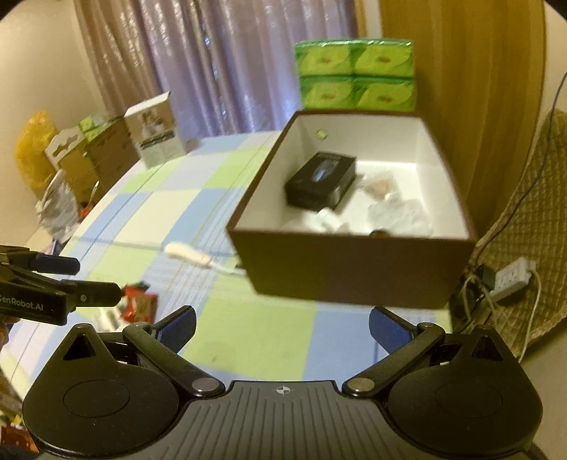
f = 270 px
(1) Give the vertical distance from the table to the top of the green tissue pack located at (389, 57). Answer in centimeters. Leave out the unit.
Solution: 24.7
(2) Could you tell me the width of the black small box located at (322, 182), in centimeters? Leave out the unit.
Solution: 9.6
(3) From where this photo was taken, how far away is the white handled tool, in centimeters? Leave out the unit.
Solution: 41.3
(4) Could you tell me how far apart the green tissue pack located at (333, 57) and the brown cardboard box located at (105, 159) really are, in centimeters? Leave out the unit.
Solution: 124.1
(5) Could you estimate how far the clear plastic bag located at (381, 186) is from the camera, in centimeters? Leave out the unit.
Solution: 42.2
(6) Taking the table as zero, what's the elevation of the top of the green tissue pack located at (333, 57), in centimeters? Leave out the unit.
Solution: 24.1
